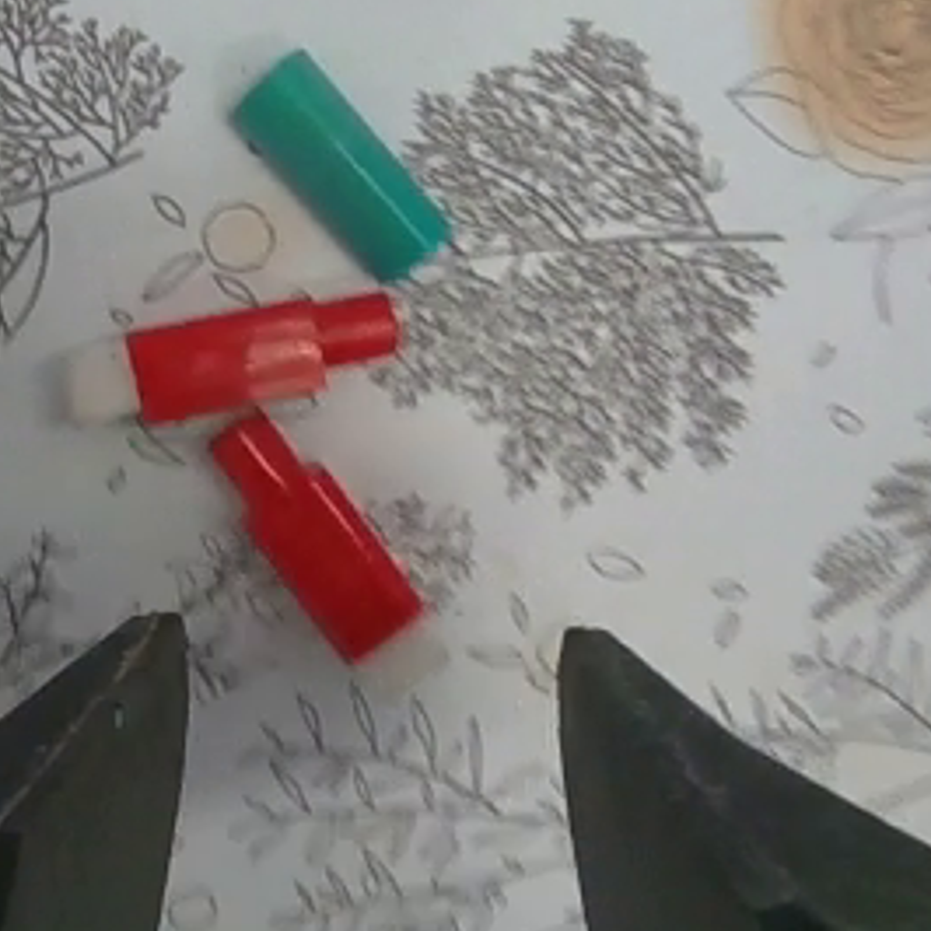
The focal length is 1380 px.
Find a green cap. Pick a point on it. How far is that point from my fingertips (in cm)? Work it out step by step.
Where the fingertips would meet: pixel (369, 655), depth ≈ 14.9 cm
Green cap: pixel (306, 127), depth ≈ 17.1 cm
Forward = object depth - fingertip depth = 17.1 - 14.9 = 2.2 cm
Right of the fingertips ≈ -0.8 cm
Down from the fingertips ≈ -6.3 cm
Straight-line distance = sqrt(forward^2 + right^2 + down^2) = sqrt(2.2^2 + (-0.8)^2 + (-6.3)^2) = 6.7 cm
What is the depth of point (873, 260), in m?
0.196
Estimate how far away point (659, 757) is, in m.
0.101
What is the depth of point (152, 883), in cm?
12.9
